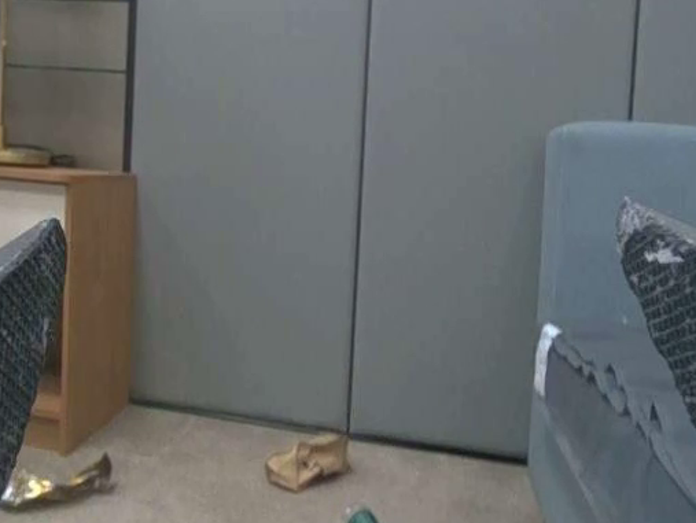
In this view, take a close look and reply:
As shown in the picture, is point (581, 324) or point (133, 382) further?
point (133, 382)

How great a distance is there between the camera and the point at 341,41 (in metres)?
1.347

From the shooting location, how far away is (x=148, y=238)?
1455mm

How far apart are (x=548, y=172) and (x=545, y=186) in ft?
0.078

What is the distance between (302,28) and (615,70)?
0.599 m

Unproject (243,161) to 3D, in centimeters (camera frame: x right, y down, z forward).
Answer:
(-22.2, -15.9, 140.3)

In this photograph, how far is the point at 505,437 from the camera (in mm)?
1382

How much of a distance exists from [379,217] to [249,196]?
27.8 cm

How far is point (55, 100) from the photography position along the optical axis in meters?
1.452

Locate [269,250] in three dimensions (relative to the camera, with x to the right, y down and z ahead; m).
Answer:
(-0.167, -0.018, 1.414)

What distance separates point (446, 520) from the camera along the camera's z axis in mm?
1163

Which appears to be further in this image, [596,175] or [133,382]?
[133,382]

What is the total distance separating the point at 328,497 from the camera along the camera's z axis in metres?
1.199

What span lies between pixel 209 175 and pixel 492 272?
0.603m

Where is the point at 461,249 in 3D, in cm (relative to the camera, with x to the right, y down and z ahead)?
(22.2, -1.9, 135.0)

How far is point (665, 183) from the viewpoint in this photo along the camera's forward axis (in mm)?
1088

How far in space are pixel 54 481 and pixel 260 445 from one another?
0.397 metres

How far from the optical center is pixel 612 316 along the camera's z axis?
1.132 meters

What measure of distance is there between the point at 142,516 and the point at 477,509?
0.575 meters

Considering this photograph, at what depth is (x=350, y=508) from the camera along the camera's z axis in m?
1.165
